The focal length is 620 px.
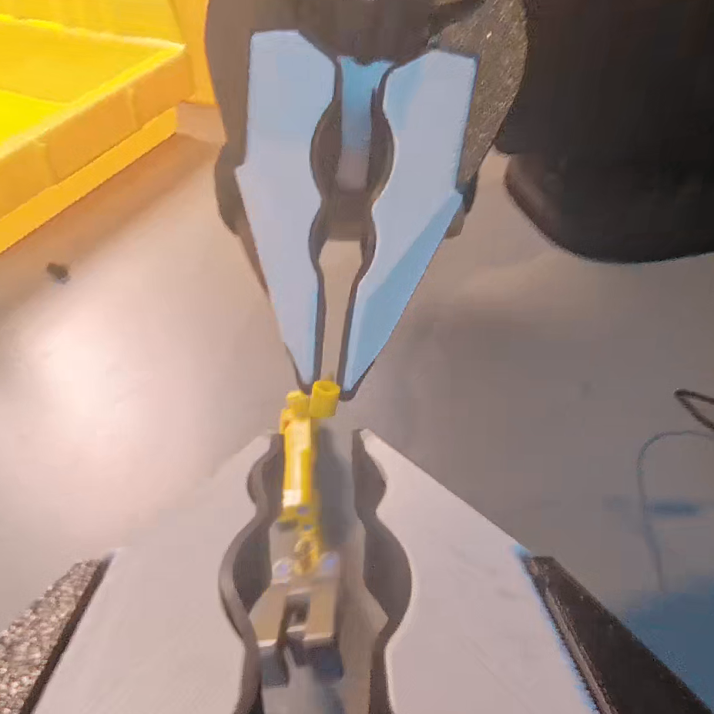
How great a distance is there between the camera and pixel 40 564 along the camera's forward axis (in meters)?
0.214

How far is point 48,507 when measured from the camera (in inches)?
9.21

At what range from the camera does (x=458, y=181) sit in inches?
7.51

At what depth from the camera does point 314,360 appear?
17.7 cm

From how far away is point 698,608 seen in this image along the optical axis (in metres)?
0.200

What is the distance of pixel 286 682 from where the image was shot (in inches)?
6.96

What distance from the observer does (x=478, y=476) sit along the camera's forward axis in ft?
0.804

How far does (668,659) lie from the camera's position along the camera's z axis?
0.611ft
